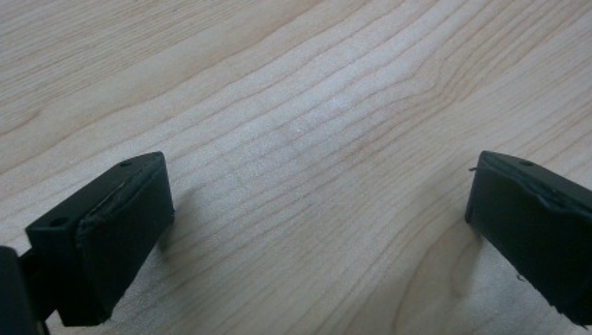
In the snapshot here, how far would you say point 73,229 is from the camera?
2.07 inches

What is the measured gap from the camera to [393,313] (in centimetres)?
8.4

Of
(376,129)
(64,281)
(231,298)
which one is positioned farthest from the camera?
(376,129)

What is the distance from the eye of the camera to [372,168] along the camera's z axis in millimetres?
101

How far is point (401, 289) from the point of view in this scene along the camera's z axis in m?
0.086

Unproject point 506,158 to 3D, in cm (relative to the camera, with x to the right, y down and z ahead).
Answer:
(5.4, -0.2, 7.6)

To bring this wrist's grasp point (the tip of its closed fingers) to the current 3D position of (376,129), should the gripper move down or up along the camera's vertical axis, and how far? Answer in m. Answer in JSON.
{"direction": "up", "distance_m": 0.020}

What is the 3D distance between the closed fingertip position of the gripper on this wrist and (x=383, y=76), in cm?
4.8

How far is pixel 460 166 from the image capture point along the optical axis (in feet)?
0.331

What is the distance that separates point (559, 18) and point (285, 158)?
0.133 meters

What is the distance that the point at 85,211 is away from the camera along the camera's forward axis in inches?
2.21

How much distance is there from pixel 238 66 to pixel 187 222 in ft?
0.204

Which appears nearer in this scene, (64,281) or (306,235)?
(64,281)

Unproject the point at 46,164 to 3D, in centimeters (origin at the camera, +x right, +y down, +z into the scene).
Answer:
(-8.4, -0.1, 10.1)

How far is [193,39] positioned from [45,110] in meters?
0.060

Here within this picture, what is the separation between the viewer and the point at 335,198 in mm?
96

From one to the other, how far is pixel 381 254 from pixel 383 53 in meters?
0.078

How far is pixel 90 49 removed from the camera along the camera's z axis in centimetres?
12.1

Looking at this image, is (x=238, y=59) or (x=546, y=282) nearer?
(x=546, y=282)

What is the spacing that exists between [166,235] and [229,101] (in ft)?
0.168

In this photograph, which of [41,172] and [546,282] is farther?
[41,172]

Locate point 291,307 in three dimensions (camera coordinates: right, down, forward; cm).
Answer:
(-0.1, 3.9, 8.4)

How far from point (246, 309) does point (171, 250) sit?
2.8cm

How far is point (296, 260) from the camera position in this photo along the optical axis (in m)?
0.089

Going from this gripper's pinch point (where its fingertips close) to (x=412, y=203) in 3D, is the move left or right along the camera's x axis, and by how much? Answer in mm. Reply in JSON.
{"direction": "right", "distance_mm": 27}

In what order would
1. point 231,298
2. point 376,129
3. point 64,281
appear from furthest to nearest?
point 376,129, point 231,298, point 64,281

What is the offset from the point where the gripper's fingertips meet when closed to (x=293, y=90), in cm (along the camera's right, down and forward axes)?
(-1.1, -3.5, 0.1)
